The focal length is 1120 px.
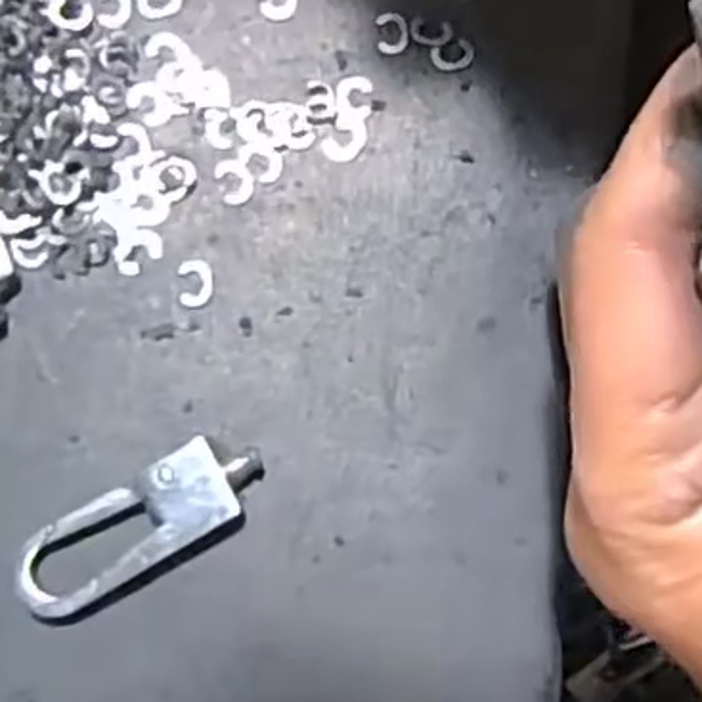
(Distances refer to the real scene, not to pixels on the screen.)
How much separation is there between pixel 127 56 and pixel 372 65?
0.046 meters

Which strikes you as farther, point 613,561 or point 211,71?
point 211,71

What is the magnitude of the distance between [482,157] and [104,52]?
0.239 ft

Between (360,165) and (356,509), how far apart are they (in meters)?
0.062

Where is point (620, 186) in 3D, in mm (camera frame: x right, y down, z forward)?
(37, -23, 154)

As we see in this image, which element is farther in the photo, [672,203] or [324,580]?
[324,580]

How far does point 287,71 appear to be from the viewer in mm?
208

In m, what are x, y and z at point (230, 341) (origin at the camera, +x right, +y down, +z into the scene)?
(-0.021, -0.002, 0.198)

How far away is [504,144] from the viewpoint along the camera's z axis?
0.674ft

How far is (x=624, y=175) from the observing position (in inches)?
6.05

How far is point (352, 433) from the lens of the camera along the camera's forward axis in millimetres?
196

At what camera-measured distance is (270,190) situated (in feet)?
0.666

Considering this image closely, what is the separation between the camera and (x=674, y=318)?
153 millimetres

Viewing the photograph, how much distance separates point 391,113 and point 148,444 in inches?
2.94

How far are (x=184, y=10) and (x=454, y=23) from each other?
5.1 centimetres

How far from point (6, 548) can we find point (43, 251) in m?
0.051

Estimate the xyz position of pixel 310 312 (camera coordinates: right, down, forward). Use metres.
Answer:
(-0.007, -0.007, 0.199)

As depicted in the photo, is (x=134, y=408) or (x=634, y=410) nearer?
(x=634, y=410)

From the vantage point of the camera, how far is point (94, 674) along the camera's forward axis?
18.8cm

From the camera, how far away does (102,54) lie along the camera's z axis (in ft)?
0.669

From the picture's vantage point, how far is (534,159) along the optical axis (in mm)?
205
